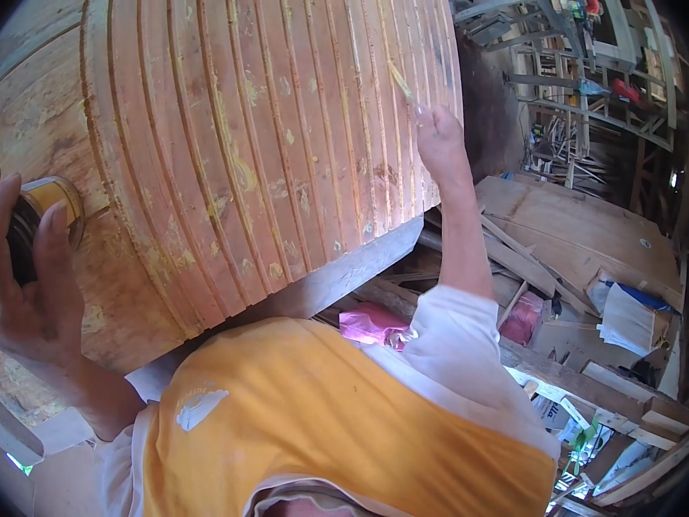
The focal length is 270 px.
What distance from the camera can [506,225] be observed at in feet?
4.91

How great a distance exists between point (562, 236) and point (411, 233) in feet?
4.46

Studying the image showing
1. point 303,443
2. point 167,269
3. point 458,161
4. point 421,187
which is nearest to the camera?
point 303,443

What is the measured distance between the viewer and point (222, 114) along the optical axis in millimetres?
217

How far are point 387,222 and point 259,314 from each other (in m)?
0.27

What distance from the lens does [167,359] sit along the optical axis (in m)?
0.34

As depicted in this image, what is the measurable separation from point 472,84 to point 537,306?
1895 millimetres

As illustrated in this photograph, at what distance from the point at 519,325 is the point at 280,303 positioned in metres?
1.11

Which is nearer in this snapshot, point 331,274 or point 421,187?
point 421,187

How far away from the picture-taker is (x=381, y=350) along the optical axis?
0.932ft

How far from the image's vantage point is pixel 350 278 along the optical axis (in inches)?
21.98

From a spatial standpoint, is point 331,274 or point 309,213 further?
point 331,274

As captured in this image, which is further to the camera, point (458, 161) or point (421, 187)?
point (421, 187)

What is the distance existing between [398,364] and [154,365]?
39.2cm

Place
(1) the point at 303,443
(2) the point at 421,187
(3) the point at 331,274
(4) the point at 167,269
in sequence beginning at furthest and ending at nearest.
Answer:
(3) the point at 331,274, (2) the point at 421,187, (4) the point at 167,269, (1) the point at 303,443

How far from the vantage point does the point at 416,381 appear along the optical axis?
223mm

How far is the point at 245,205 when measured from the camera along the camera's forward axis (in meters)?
0.27

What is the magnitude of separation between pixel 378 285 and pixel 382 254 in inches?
25.70

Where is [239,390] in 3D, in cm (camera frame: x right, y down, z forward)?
(-9.9, 12.6, 21.6)

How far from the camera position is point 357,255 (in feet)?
1.80

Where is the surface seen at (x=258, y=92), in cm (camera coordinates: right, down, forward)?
(-9.0, -17.6, 22.9)

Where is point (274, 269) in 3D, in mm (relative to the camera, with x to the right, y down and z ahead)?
(-88, 13, 328)

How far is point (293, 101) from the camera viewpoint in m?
0.26
